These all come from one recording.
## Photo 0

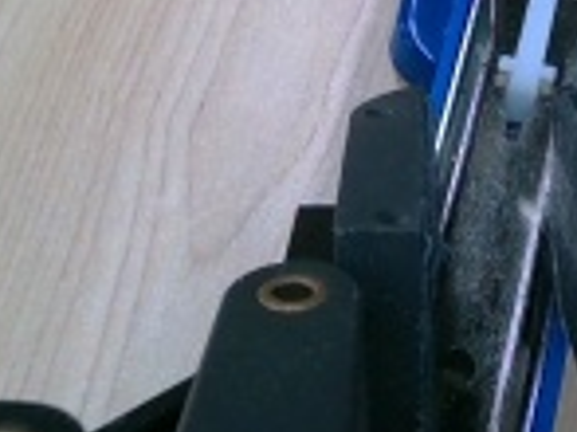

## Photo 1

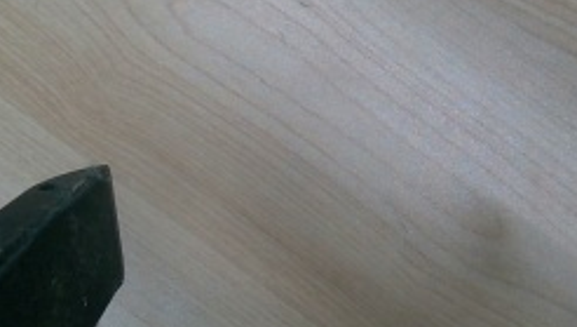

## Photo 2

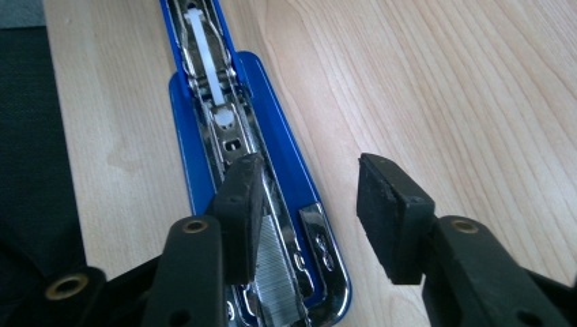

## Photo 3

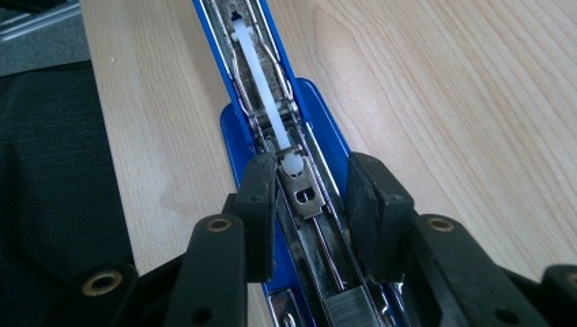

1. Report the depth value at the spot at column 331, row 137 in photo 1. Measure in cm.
Estimated at 12.9 centimeters.
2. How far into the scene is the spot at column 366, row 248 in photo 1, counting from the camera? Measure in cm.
That's 12.4 centimeters.
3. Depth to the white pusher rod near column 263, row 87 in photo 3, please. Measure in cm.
Close to 9.9 centimeters.
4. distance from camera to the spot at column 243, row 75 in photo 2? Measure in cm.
It's about 12.7 centimeters away.
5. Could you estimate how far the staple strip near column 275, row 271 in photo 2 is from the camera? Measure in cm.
Close to 10.8 centimeters.
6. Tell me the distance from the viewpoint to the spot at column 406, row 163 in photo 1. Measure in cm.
It's about 12.6 centimeters away.
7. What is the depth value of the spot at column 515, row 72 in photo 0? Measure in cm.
That's 10.0 centimeters.
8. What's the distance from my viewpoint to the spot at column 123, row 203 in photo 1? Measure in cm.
13.2 centimeters or so.
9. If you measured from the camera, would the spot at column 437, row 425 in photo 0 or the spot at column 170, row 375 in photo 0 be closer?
The nearer one is the spot at column 437, row 425 in photo 0.
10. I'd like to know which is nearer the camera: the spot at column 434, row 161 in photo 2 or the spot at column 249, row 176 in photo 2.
The spot at column 249, row 176 in photo 2 is nearer.
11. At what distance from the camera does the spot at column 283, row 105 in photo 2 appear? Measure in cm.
Around 15.4 centimeters.
